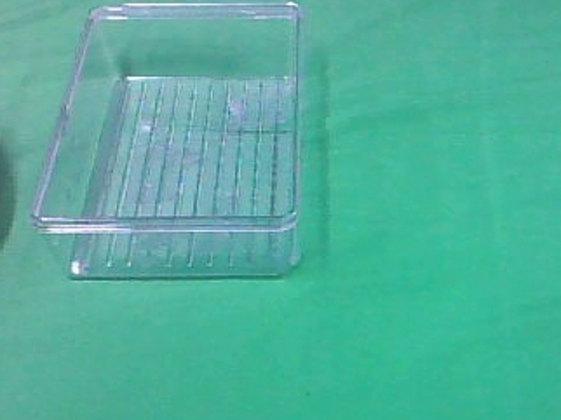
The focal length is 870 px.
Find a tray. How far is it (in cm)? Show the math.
Pixel: (185, 136)
Edge pixels: (52, 142), (301, 140)
Apparent span = sqrt((301 - 52)**2 + (142 - 140)**2) = 249 px
Physical span ~ 14.3 cm
Distance from the camera = focal length * physical span / apparent span = 870 * 14.3 / 249 = 50.0 cm
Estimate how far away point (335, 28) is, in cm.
61.3
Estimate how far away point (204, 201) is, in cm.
50.2
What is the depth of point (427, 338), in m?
0.441
